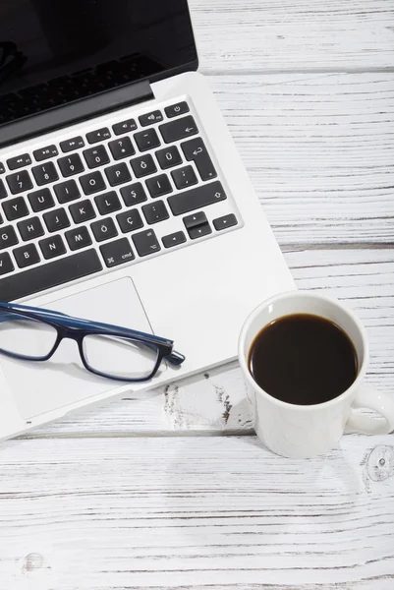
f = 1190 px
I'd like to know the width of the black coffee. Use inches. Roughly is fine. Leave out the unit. 3
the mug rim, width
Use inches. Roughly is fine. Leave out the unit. 3
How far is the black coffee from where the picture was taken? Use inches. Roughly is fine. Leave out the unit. 30
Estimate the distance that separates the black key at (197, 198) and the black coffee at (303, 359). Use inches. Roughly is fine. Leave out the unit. 6
